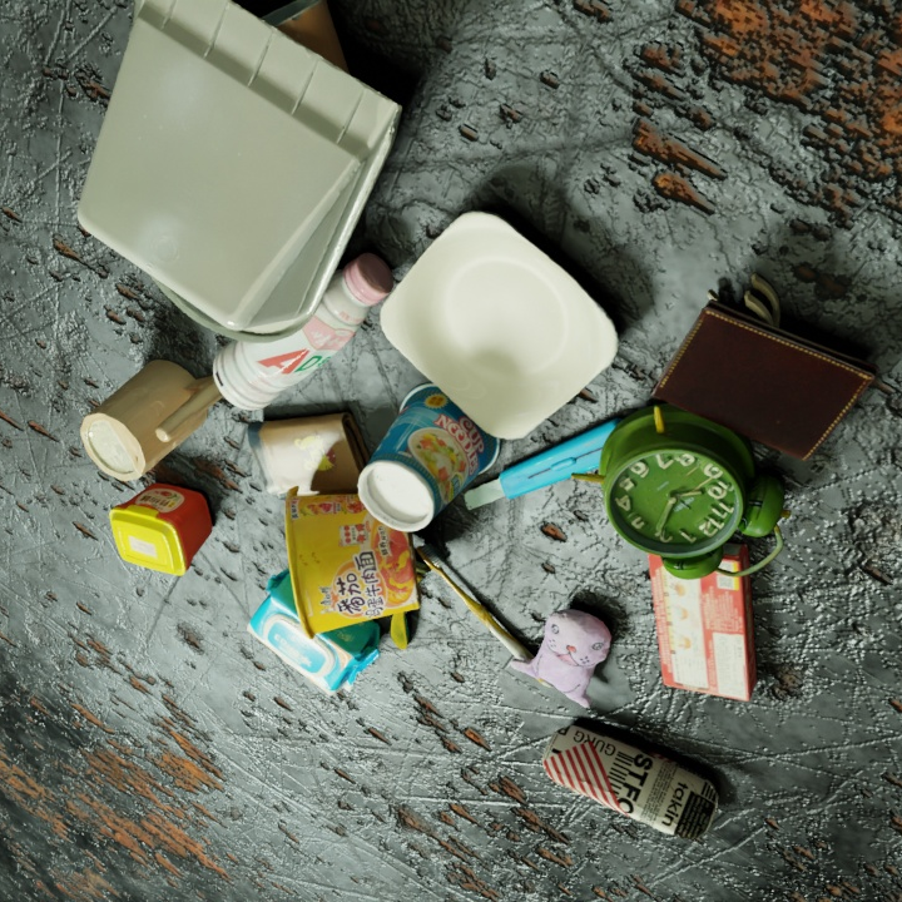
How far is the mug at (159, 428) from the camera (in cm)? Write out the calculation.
Opposite edges: (99, 469), (209, 376)
Real span across the line of sight ≈ 14.2 cm
Apparent span = √((209 − 99)² + (469 − 376)²) = 144 px
Focal length ≈ 1150 px
Distance from the camera = focal length × real span / apparent span = 1150 × 14.2 / 144 = 113.4 cm
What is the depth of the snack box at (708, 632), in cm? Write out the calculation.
Opposite edges: (734, 543), (745, 701)
Real span across the line of sight ≈ 13.3 cm
Apparent span = √((745 − 734)² + (701 − 543)²) = 158 px
Distance from the camera = focal length × real span / apparent span = 1150 × 13.3 / 158 = 96.8 cm
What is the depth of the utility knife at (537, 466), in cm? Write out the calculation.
Opposite edges: (464, 496), (618, 423)
Real span across the line of sight ≈ 14.5 cm
Apparent span = √((618 − 464)² + (496 − 423)²) = 170 px
Distance from the camera = focal length × real span / apparent span = 1150 × 14.5 / 170 = 98.1 cm
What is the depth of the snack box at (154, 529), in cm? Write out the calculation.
Opposite edges: (110, 526), (212, 526)
Real span across the line of sight ≈ 11.0 cm
Apparent span = 212 − 110 = 102 px
Distance from the camera = focal length × real span / apparent span = 1150 × 11.0 / 102 = 124.0 cm
